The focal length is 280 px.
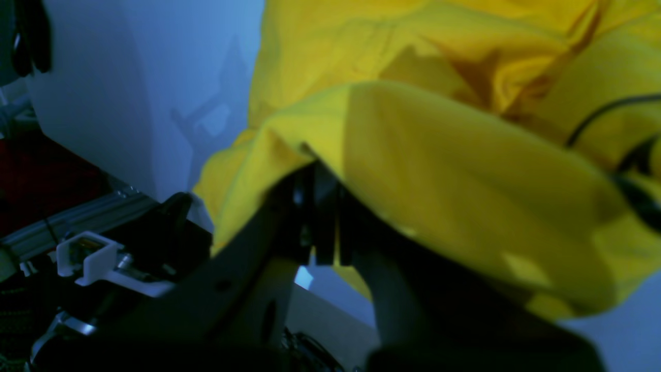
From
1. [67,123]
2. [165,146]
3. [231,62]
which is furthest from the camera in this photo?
[67,123]

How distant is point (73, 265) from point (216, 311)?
0.30 metres

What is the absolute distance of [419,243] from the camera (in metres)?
0.07

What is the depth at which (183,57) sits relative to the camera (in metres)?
0.25

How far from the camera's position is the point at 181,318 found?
5.1cm

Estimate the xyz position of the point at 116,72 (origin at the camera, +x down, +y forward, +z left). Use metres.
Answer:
(-0.137, 0.337, 0.259)

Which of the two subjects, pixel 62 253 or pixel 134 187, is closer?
pixel 62 253

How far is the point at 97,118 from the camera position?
43.4 centimetres

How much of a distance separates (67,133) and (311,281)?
62.6 centimetres

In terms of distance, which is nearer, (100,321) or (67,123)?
(100,321)

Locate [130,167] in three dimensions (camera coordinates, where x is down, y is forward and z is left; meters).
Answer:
(-0.030, 0.436, 0.313)

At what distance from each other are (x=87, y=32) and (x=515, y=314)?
0.49 m

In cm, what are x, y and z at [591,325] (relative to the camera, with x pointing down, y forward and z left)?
(7.4, 14.8, -13.7)

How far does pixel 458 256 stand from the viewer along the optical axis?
0.07 m

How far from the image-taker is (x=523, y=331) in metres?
0.05

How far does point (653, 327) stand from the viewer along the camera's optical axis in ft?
0.43

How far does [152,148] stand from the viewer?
1.201ft

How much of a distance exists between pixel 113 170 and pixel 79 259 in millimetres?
297

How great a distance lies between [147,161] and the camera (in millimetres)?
390

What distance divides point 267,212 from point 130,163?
0.46m

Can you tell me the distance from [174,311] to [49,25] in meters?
0.58

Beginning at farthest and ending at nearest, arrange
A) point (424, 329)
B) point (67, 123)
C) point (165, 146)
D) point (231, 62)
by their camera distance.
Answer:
point (67, 123) > point (165, 146) > point (231, 62) > point (424, 329)
